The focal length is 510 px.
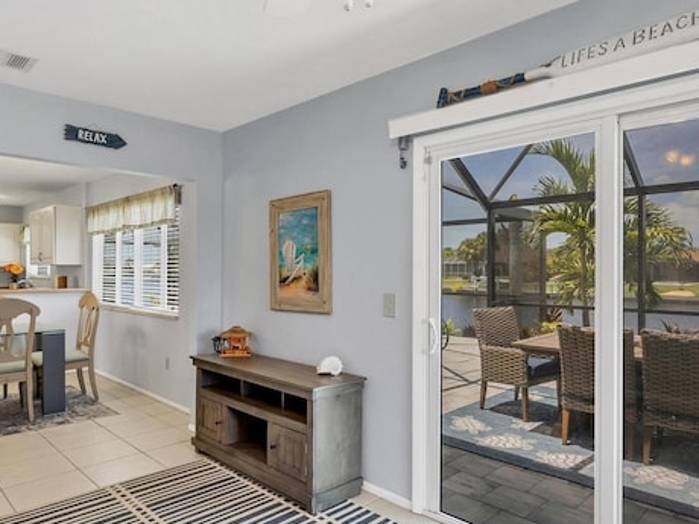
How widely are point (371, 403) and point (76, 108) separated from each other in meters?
2.90

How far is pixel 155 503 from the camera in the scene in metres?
3.04

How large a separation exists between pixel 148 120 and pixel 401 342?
2674 mm

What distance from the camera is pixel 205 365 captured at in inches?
150

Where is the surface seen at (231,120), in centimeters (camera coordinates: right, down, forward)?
(-95, -115, 417)

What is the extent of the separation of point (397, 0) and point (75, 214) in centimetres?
616

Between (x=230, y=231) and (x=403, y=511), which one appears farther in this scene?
(x=230, y=231)

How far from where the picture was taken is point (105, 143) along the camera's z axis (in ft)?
12.4

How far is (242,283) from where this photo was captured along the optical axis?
426cm

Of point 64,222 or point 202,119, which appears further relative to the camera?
point 64,222

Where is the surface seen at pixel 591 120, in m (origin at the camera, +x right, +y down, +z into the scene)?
(1.07, -0.63, 2.25)

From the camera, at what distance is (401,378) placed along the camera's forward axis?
2992 millimetres

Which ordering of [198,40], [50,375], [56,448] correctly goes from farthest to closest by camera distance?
[50,375] → [56,448] → [198,40]

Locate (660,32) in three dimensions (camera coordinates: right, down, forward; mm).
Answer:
(1226, -904, 1995)

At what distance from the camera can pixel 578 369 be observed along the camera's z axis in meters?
2.34

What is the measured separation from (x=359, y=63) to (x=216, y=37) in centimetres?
81

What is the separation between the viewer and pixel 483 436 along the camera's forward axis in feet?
8.95

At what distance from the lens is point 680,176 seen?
2064mm

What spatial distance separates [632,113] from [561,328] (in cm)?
100

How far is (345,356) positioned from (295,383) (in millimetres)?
431

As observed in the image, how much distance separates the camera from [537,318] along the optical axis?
2483mm

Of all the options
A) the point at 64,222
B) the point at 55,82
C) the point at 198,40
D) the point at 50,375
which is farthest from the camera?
the point at 64,222

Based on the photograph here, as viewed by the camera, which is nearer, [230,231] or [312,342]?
[312,342]
